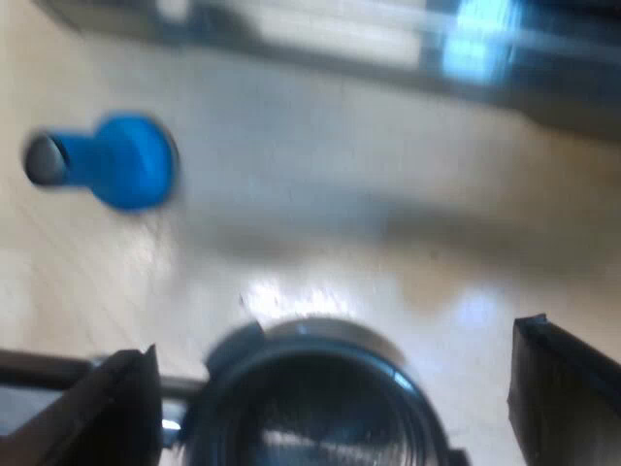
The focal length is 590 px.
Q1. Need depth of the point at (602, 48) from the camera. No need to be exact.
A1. approx. 20 centimetres

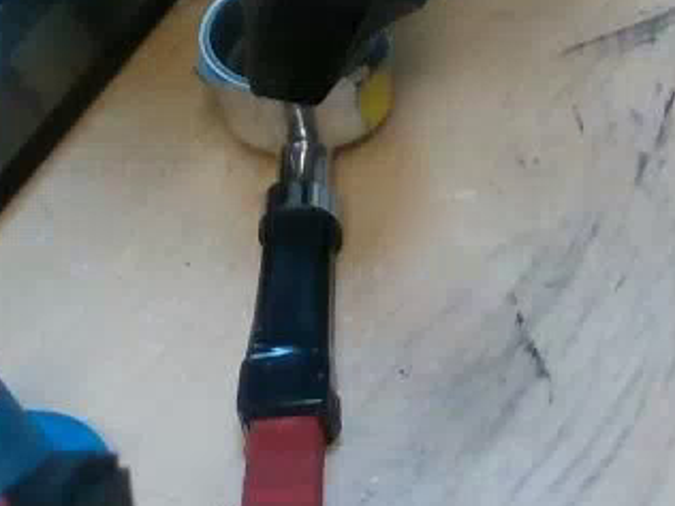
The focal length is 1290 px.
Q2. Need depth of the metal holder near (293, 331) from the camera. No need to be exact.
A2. approx. 38 centimetres

